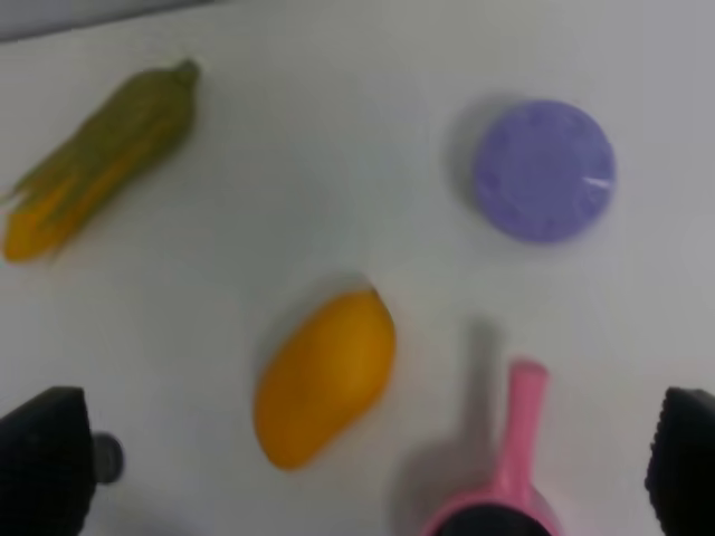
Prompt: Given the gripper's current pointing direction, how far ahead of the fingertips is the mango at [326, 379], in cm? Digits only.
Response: 24.2

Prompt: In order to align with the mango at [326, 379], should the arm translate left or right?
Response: left

